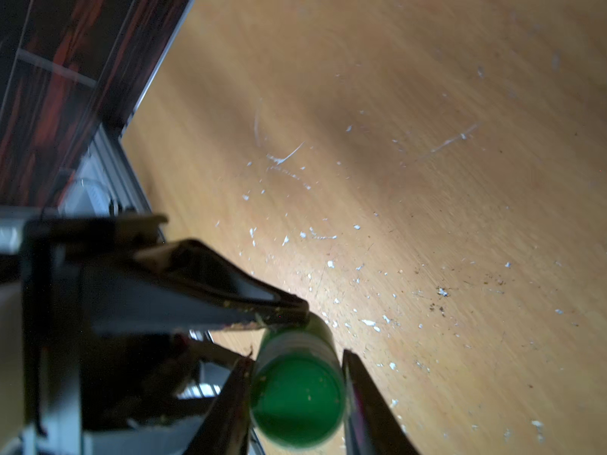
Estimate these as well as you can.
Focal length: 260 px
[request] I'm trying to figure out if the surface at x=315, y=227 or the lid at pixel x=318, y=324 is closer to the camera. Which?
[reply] The lid at pixel x=318, y=324, by the look of it.
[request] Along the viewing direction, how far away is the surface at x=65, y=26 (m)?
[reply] Depth: 0.405 m.
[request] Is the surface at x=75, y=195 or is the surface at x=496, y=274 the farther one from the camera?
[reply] The surface at x=75, y=195 is further.
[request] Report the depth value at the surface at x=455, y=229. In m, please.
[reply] The camera is 0.252 m from the surface at x=455, y=229.
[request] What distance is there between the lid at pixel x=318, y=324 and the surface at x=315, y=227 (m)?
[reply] 0.218 m
